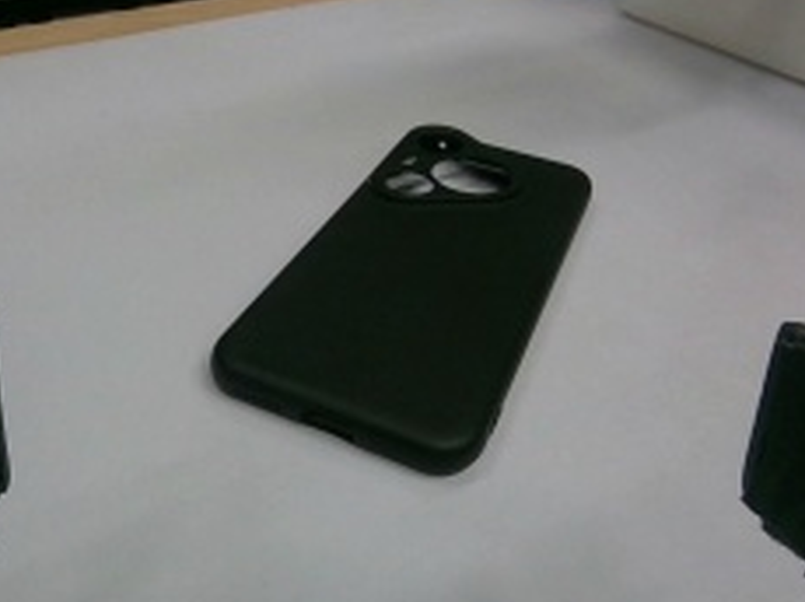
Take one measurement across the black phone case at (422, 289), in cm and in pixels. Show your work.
Physical size ≈ 7.5 cm
Edges: (309, 242), (531, 335)
Size in pixels = √((531 - 309)² + (335 - 242)²) = 241 px
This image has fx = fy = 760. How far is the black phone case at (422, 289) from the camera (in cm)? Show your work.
Depth = focal length × physical size / size in pixels = 760 × 7.5 / 241 = 23.7 cm
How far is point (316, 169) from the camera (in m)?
0.30
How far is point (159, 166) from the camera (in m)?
0.30
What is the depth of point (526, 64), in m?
0.39
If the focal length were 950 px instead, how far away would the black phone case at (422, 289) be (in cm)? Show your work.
Depth = focal length × physical size / size in pixels = 950 × 7.5 / 241 = 29.6 cm
